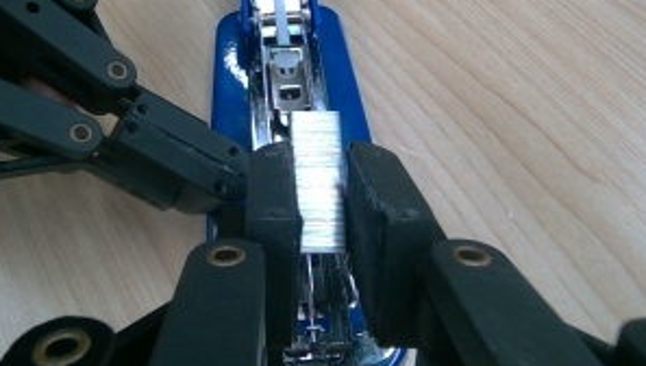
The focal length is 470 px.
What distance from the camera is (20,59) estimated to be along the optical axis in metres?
0.111

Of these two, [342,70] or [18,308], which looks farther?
[342,70]

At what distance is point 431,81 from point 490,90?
0.87 inches

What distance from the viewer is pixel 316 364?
0.123 metres

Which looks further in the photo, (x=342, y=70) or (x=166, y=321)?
(x=342, y=70)

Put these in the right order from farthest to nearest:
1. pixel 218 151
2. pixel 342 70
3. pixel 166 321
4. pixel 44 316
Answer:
pixel 342 70 > pixel 44 316 > pixel 218 151 > pixel 166 321

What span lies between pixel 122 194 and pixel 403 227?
0.115m

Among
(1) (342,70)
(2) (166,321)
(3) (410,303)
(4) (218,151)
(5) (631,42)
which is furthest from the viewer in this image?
(5) (631,42)

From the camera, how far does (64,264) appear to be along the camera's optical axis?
0.146m

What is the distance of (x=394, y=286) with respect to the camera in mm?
77

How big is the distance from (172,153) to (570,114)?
0.479ft

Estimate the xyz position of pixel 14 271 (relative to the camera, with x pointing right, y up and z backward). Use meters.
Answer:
(-0.099, -0.028, -0.144)

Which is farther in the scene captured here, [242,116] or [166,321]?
[242,116]

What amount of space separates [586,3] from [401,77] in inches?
3.59

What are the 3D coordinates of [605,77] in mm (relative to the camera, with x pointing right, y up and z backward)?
(109, 41, -190)

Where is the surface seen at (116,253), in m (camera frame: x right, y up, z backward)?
(-0.067, -0.023, -0.149)

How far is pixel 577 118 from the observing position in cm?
18.1

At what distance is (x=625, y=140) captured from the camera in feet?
0.586

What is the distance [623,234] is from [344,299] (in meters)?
0.104

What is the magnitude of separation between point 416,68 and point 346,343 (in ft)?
0.358

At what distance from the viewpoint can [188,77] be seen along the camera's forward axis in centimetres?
17.7

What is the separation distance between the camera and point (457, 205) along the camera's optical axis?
0.538ft

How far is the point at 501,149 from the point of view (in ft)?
0.570
